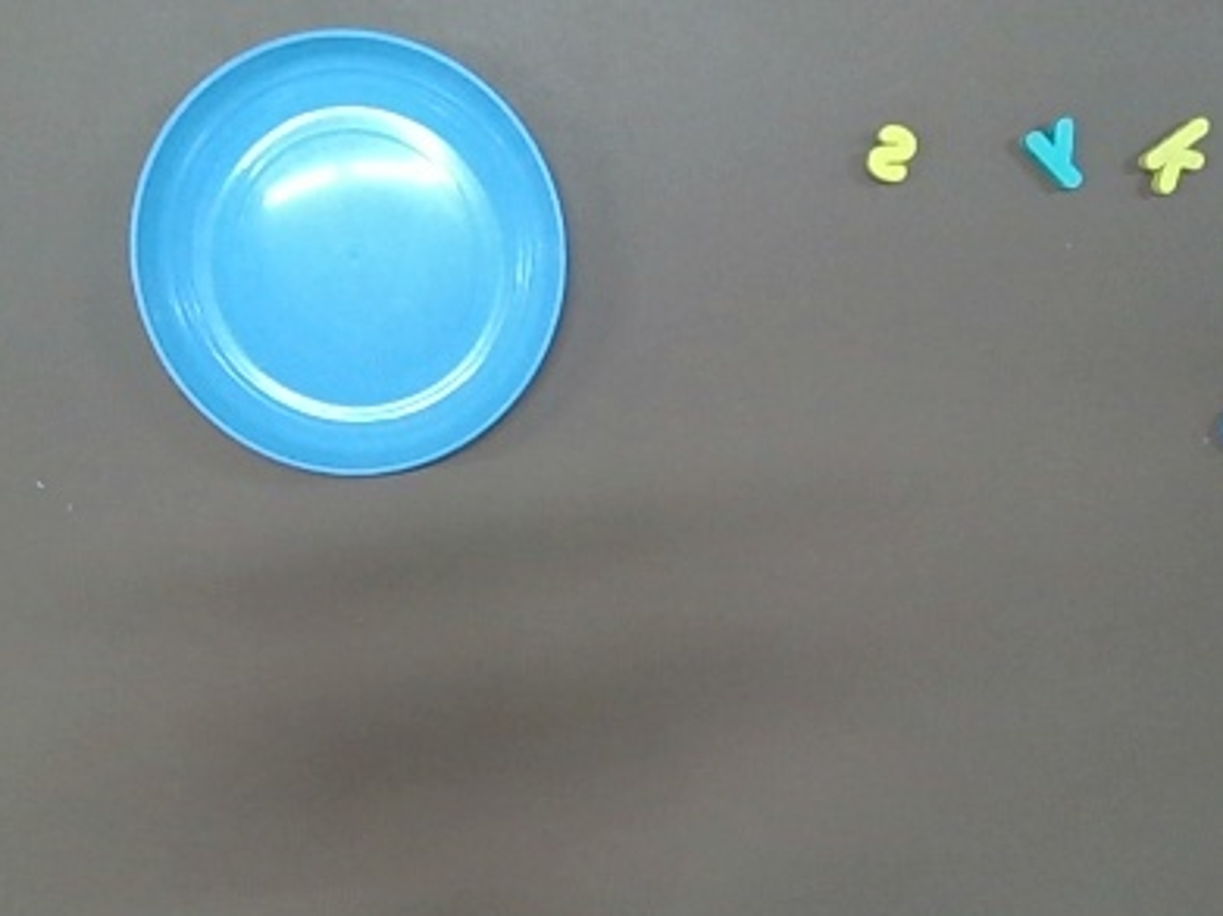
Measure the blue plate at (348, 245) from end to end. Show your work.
Actual size ≈ 19.8 cm
Edge pixels: (348, 32), (348, 473)
Apparent size = 473 - 32 = 441 px
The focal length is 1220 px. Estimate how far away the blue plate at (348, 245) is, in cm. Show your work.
Distance from the camera = focal length * actual size / apparent size = 1220 * 19.8 / 441 = 54.8 cm
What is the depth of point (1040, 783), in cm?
65.7
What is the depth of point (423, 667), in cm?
62.8
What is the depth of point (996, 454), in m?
0.610
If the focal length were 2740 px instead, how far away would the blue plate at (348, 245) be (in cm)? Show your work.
Distance from the camera = focal length * actual size / apparent size = 2740 * 19.8 / 441 = 123.0 cm
